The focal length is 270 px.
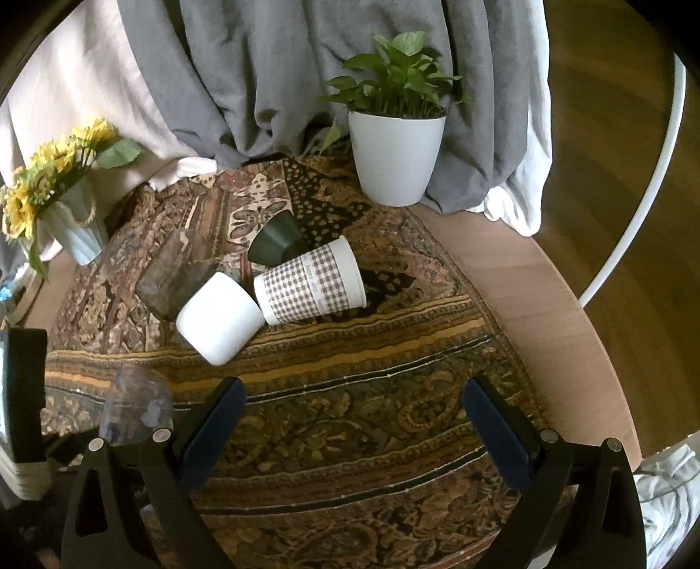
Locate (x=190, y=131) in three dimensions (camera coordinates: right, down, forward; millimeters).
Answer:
(-338, -330, 433)

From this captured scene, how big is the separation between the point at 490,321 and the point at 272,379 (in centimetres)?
23.2

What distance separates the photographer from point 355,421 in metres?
0.202

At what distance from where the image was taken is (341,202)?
16.47 inches

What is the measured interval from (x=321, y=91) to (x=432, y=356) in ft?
1.445

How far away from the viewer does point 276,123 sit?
0.384m

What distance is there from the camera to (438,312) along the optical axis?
275mm

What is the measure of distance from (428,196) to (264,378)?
1.222ft

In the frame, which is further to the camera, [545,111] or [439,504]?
[545,111]

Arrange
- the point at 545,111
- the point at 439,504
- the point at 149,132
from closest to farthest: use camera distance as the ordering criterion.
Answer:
the point at 439,504
the point at 545,111
the point at 149,132

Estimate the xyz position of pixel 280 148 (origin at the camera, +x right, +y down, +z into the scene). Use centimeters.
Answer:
(-13.3, -26.3, 46.2)

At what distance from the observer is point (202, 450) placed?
6.4 centimetres

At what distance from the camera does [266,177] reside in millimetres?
492

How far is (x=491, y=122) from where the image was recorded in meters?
0.277

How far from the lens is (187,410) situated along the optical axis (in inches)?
7.89

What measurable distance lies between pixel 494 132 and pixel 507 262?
19.1cm

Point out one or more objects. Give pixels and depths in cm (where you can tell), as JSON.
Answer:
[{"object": "patterned cloth", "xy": [350, 461], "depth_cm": 17.9}, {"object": "white plant pot", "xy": [396, 157], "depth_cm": 33.7}, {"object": "sunflower vase", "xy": [75, 227]}]

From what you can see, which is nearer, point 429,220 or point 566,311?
point 566,311
